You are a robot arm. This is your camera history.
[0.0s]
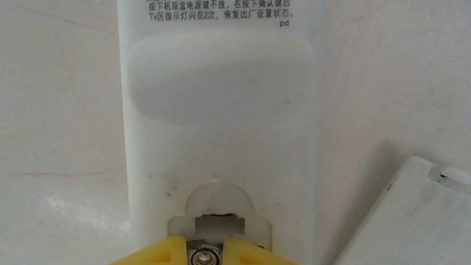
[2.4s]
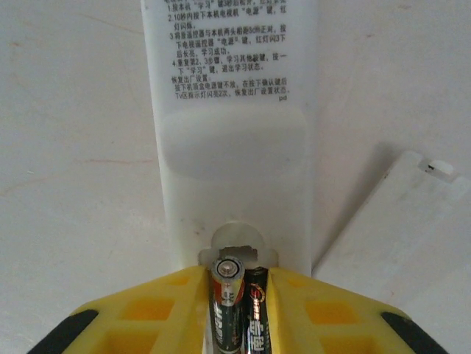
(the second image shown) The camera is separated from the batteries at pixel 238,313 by 9 cm.
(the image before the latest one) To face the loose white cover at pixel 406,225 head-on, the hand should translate 5 cm right and 0 cm up.
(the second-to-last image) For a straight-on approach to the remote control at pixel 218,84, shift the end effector 0 cm right and 4 cm up.
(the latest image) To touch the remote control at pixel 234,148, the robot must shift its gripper 0 cm left, 4 cm up and 1 cm forward.
